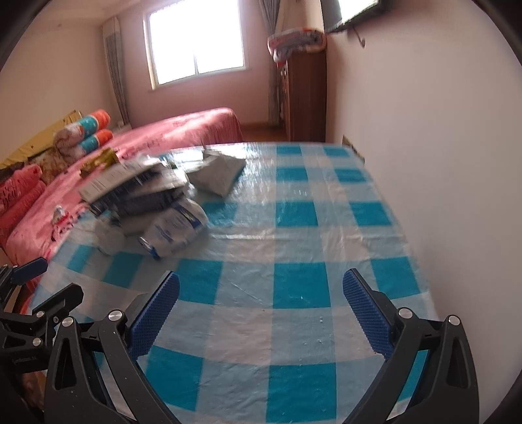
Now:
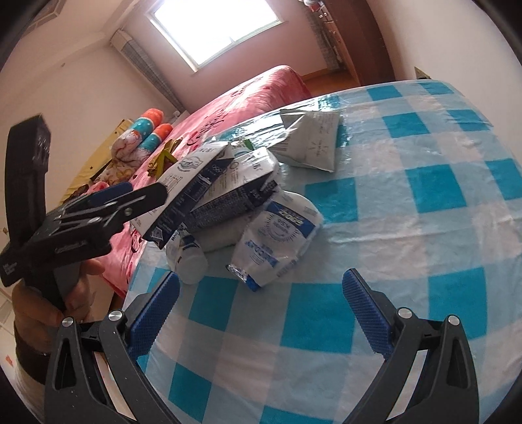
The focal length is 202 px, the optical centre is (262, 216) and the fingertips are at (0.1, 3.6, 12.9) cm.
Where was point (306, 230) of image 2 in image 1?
[195, 224]
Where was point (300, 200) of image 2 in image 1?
[196, 206]
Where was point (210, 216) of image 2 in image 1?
[136, 206]
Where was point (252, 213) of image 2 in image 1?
[163, 210]
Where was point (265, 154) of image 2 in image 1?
[182, 175]
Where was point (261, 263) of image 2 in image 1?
[163, 240]
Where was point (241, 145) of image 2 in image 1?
[168, 166]
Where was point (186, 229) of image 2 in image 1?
[116, 211]
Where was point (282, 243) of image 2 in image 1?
[178, 230]
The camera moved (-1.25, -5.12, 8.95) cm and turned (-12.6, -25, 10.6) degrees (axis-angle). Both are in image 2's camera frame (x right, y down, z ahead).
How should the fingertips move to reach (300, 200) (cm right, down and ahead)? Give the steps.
In image 1: (196, 206)
Lens distortion: too large to triangulate
Depth ≈ 18.0 cm
Right of the camera = (x - centre x) · depth / focal length = (300 - 262) · 18.0 / 202 = 3.4 cm
Down from the camera = (y - centre y) · depth / focal length = (200 - 216) · 18.0 / 202 = -1.4 cm
From the fingertips = (right, down, depth) - fingertips = (3.4, -1.4, 18.0) - (0.1, 3.6, 12.9) = (3.3, -5.0, 5.1) cm
Would the fingertips close on that exact spot? no
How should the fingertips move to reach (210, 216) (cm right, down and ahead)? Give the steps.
In image 1: (136, 206)
Lens distortion: too large to triangulate
Depth ≈ 20.1 cm
Right of the camera = (x - centre x) · depth / focal length = (210 - 262) · 20.1 / 202 = -5.2 cm
Down from the camera = (y - centre y) · depth / focal length = (216 - 216) · 20.1 / 202 = 0.0 cm
From the fingertips = (right, down, depth) - fingertips = (-5.2, 0.0, 20.1) - (0.1, 3.6, 12.9) = (-5.3, -3.6, 7.2) cm
Would the fingertips close on that exact spot? no
